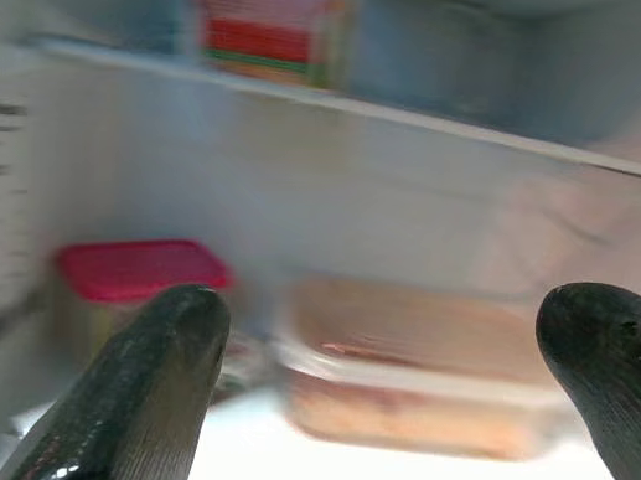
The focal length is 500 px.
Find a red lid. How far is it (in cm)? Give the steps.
Pixel: (114, 272)
Opposite edges: (63, 275), (226, 266)
Apparent size = sqrt((226 - 63)^2 + (275 - 266)^2) = 163 px
True size ≈ 9.5 cm
Distance from the camera = focal length * true size / apparent size = 500 * 9.5 / 163 = 29.1 cm
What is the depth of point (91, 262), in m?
0.29
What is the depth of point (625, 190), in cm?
32.5
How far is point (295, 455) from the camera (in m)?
0.28
